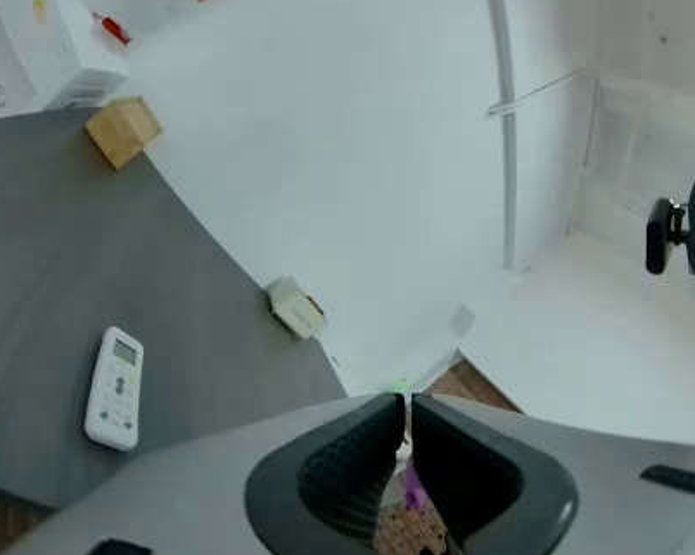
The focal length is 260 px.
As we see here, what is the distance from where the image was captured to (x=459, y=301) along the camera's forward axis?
1.674 metres

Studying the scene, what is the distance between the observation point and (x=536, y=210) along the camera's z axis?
1.454 m

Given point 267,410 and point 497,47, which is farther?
point 497,47

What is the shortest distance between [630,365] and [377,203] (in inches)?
77.95

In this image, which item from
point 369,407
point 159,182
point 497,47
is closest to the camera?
point 369,407

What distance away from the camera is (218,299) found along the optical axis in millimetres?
597

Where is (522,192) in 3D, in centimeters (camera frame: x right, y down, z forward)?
(103.5, -51.4, 128.8)

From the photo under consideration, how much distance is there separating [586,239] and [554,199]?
2.459ft

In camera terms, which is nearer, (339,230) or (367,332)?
(339,230)

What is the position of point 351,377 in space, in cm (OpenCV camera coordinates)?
(1.5, 60.5, 152.6)

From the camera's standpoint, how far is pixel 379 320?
4.554ft

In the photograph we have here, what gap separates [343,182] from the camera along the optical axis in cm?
89.7

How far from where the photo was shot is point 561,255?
178.5cm

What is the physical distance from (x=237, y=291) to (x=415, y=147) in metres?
0.817

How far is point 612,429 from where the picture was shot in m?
0.960

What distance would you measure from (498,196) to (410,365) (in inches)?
50.00

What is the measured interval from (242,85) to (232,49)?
0.104 metres

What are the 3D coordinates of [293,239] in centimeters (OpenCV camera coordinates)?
(-19.8, -13.6, 94.2)

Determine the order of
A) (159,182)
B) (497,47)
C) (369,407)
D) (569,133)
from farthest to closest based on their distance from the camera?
1. (569,133)
2. (497,47)
3. (159,182)
4. (369,407)

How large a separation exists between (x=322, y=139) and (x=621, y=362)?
2.206 metres

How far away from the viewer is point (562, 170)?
1.349 m

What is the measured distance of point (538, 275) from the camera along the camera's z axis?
1.784 metres

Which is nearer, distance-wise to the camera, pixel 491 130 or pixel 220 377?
pixel 220 377
